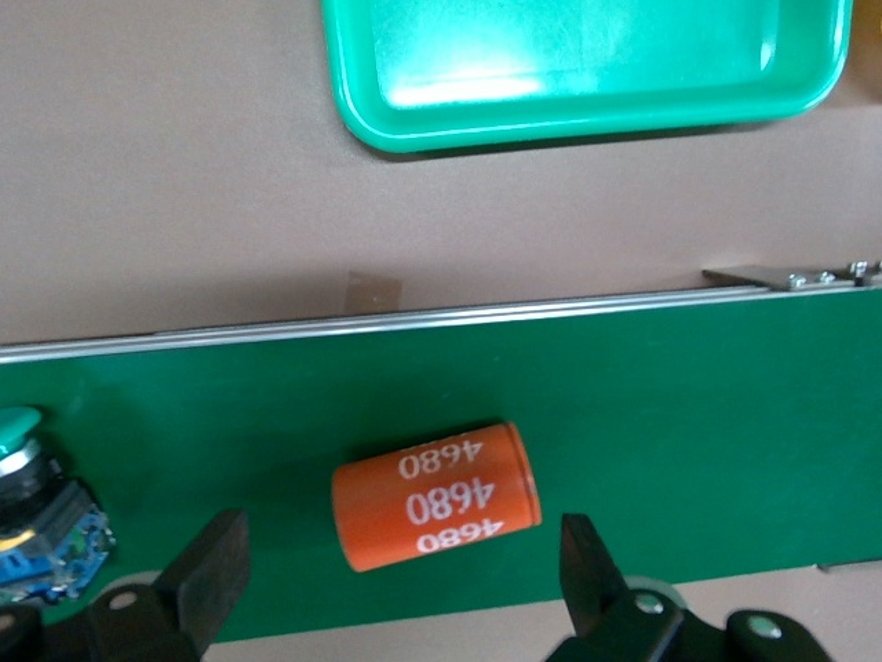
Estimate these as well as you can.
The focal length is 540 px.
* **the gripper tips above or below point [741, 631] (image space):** above
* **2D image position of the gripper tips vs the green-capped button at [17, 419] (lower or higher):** lower
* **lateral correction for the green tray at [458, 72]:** right
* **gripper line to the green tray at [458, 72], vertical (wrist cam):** 179mm up
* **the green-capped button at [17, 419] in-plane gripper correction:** 162mm left and 19mm up
